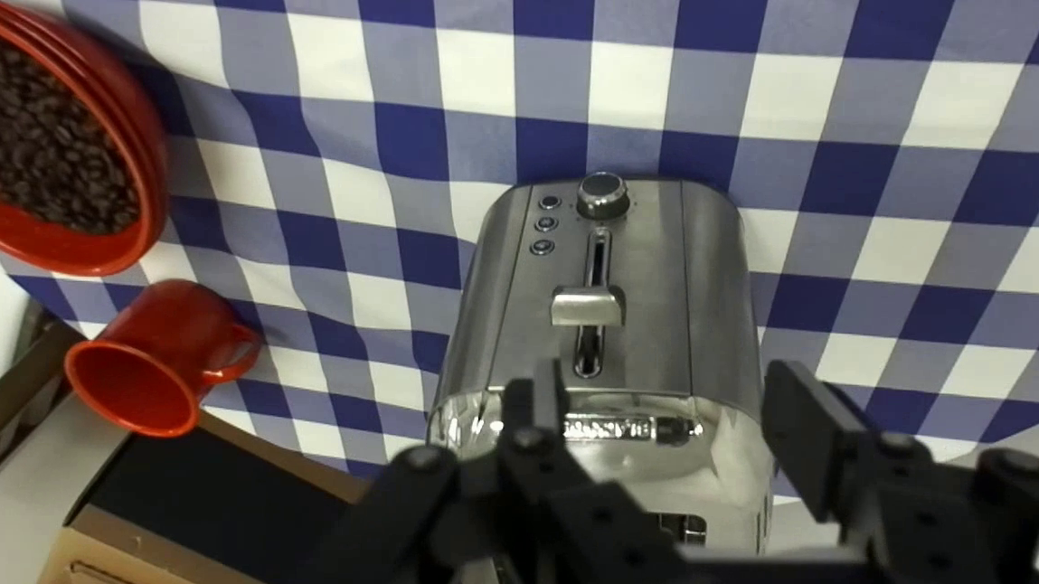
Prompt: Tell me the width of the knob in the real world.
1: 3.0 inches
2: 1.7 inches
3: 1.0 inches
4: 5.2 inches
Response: 3

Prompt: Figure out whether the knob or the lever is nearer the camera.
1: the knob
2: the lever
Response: 2

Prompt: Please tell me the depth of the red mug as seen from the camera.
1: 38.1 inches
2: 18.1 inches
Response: 2

